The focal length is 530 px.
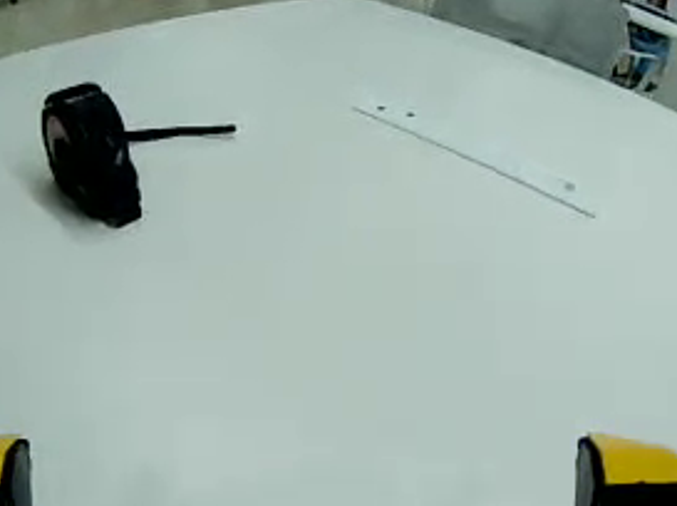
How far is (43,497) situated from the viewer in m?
0.196

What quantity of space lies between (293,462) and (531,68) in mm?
864

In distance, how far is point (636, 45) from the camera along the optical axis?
2.600 metres

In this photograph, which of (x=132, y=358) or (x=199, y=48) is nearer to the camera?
(x=132, y=358)

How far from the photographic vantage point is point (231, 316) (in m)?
0.312

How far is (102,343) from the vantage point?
27.6 cm

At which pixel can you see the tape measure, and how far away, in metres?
(92, 152), 0.332 metres

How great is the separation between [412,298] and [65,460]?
234mm

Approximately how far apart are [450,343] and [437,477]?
9.7 centimetres

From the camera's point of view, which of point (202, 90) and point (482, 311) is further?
point (202, 90)

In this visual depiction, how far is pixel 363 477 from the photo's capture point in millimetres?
240

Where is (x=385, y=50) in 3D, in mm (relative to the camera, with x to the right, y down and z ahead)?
(80, -329, 811)

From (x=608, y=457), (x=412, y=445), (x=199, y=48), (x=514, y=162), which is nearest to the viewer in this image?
(x=608, y=457)

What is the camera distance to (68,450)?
0.219 m

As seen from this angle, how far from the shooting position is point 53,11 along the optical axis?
3.388 m

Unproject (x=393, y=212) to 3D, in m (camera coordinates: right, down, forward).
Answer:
(0.045, -0.033, 0.428)

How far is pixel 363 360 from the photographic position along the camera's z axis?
30.1 cm

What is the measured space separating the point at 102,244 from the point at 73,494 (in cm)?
18.9
